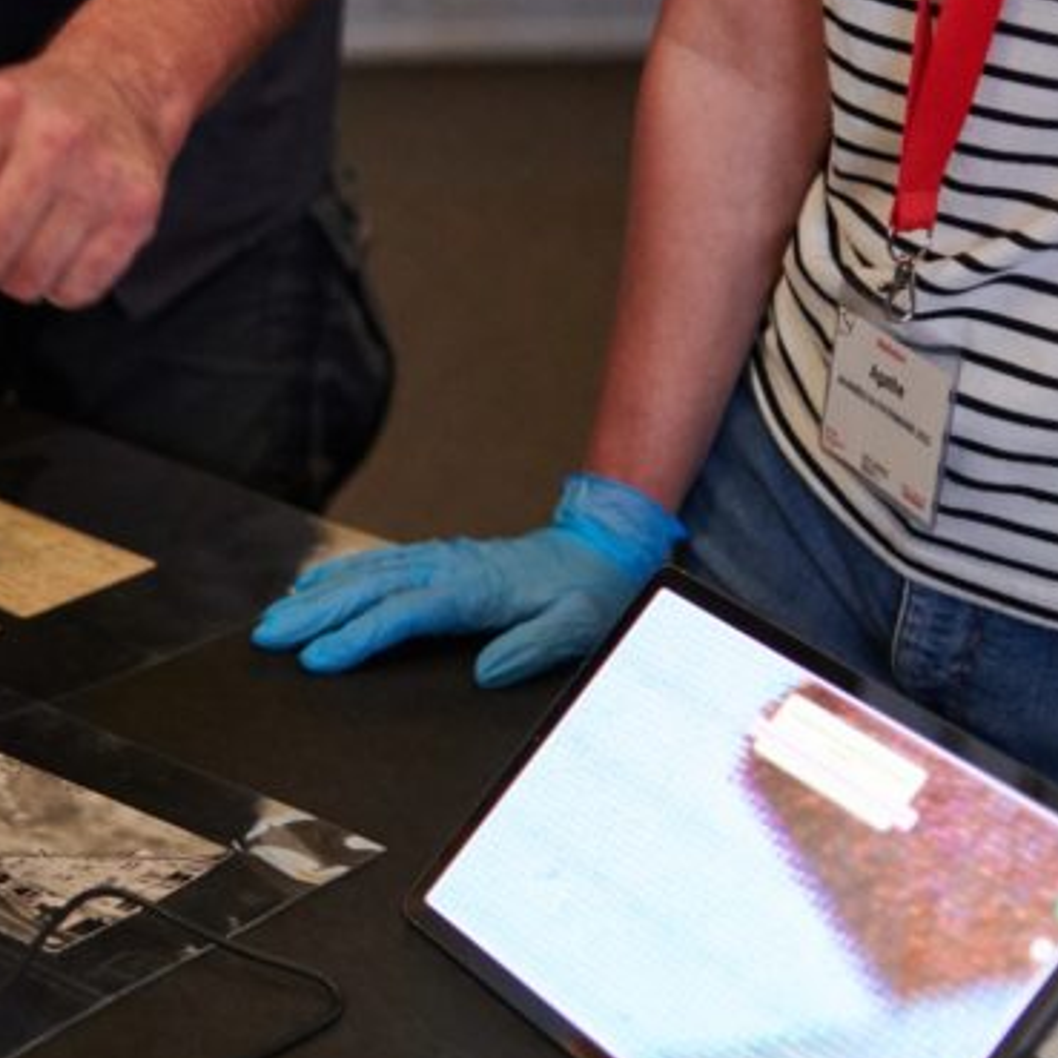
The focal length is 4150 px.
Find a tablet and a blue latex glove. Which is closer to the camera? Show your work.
Tablet: at (778, 907), depth ≈ 149.7 cm
Blue latex glove: at (485, 589), depth ≈ 187.4 cm
Compare the depths: 149.7 < 187.4
Answer: tablet
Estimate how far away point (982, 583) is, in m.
1.813
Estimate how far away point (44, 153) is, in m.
1.651
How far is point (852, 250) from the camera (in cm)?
184.3
